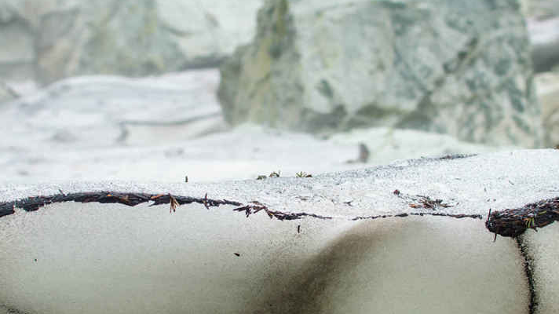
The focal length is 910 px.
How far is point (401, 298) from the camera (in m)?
1.997
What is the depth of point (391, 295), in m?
1.995
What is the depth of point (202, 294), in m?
1.977
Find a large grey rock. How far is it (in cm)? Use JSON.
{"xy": [392, 46], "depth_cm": 445.0}
